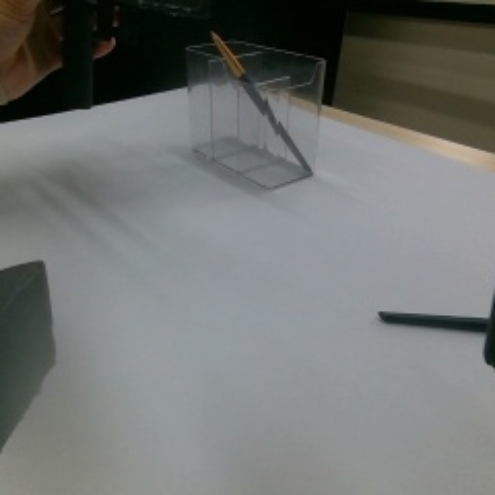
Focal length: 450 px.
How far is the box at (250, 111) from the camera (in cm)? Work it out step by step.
Physical size ~ 12.3 cm
Edges: (244, 176), (257, 47)
Apparent size = sqrt((257 - 244)**2 + (176 - 47)**2) = 130 px
Depth = focal length * physical size / apparent size = 450 * 12.3 / 130 = 42.6 cm
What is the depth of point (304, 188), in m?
0.39
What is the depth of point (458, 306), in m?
0.26
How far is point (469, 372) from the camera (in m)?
0.21
